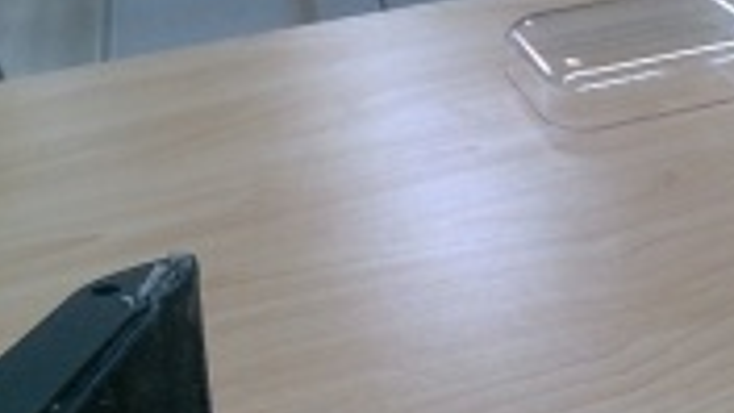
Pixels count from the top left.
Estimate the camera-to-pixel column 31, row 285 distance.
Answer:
approx. 39.8 centimeters
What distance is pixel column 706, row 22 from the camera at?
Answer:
approx. 47.3 centimeters
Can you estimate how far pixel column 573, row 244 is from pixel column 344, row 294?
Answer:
approx. 9.5 centimeters
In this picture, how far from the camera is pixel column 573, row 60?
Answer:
approx. 45.8 centimeters
